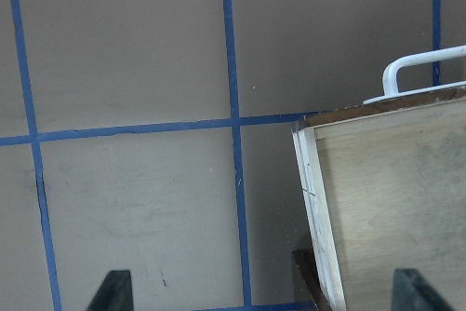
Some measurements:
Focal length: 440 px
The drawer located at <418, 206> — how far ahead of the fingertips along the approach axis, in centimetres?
Measured along the approach axis, the fingertips are short of the drawer located at <418, 206> by 24.9 cm.

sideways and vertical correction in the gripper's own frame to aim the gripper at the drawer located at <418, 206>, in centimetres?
The sideways and vertical offset from the gripper's axis to the drawer located at <418, 206> is 15.9 cm to the right and 4.8 cm down.

